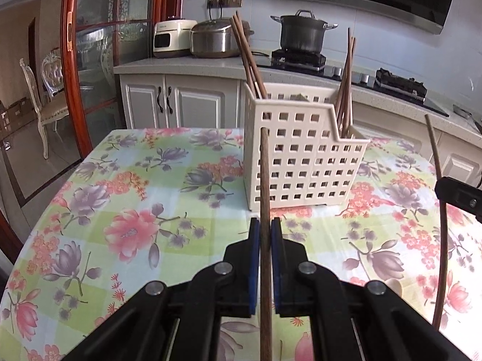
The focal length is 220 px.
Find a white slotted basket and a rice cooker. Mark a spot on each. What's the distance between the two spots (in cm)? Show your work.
White slotted basket: pixel (313, 166), depth: about 26.1 cm
Rice cooker: pixel (171, 34), depth: about 96.0 cm
Gap across the image: about 91.8 cm
Depth gap = 96.0 - 26.1 = 69.9 cm
Distance = sqrt(gap across the image^2 + depth gap^2) = sqrt(91.8^2 + 69.9^2) = 115.4 cm
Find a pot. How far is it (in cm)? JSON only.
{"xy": [301, 34], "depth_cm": 78.4}
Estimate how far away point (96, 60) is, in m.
0.910
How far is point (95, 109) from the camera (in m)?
1.035
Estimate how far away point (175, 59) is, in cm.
97.1
